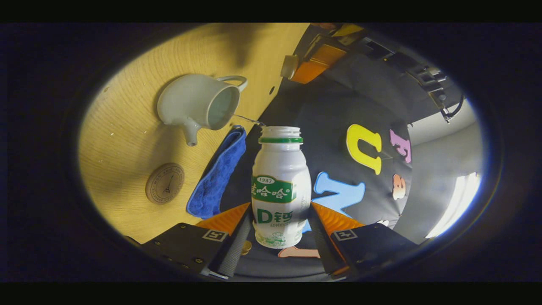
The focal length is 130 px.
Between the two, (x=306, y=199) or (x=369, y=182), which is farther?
(x=369, y=182)

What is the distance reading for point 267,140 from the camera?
0.342ft

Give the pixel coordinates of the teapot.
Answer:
(199, 106)

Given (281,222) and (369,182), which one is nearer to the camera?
(281,222)

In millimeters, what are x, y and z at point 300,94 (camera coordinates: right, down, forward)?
(144, -379, 526)

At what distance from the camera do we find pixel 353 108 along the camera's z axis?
0.514 m

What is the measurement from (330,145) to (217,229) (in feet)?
1.923

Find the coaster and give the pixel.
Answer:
(164,182)

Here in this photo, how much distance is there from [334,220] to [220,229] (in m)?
0.099

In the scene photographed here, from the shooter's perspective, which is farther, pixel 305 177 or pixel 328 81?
pixel 328 81

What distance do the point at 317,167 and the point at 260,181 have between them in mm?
500

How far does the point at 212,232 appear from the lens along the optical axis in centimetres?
6.9

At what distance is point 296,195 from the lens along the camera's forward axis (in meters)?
0.106

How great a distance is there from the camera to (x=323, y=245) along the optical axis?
0.229 ft

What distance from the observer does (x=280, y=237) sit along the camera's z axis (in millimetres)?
114

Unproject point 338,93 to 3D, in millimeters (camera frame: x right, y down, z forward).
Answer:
(357, -420, 506)

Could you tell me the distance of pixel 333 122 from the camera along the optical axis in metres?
0.539

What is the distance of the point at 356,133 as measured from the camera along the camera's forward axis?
0.534 m

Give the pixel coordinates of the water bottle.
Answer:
(279, 190)
